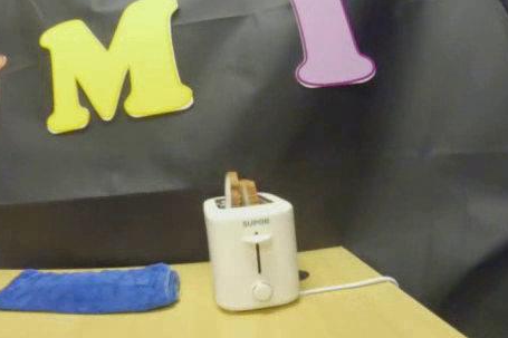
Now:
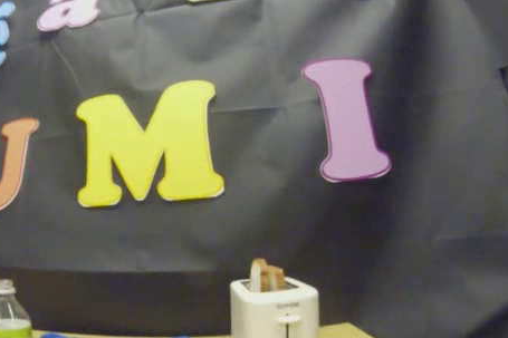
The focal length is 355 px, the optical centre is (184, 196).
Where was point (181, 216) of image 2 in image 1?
[151, 134]
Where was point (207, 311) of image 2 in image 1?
[186, 235]
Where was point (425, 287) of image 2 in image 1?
[423, 207]
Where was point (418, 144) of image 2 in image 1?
[406, 53]
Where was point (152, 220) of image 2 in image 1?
[121, 140]
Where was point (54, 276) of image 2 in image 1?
[28, 209]
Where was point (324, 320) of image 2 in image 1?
[307, 242]
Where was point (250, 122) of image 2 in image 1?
[217, 31]
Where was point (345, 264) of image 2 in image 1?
[331, 180]
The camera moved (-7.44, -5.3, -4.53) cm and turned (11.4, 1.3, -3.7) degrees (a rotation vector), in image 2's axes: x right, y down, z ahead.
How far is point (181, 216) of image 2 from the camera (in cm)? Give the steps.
Match in image 1: (151, 134)
Lens distortion: too large to triangulate
Depth by eye ≈ 77.7 cm
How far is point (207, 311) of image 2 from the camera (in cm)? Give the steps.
Match in image 1: (186, 235)
Lens distortion: too large to triangulate
Depth by eye ≈ 73.5 cm
